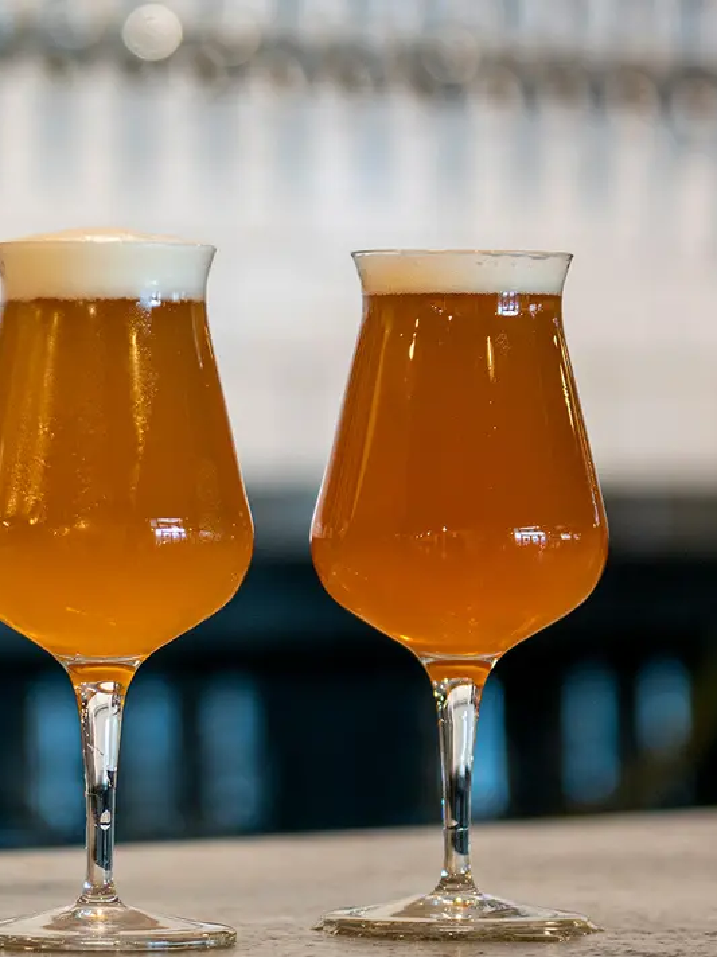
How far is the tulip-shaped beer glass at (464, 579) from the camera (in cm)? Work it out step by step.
Edges: (459, 249), (459, 938)
True size ≈ 19.6 cm
Size in the image = 938 − 249 = 689 px
Focal length ≈ 4350 px
Distance from the camera = focal length × true size / size in the image = 4350 × 19.6 / 689 = 123.7 cm
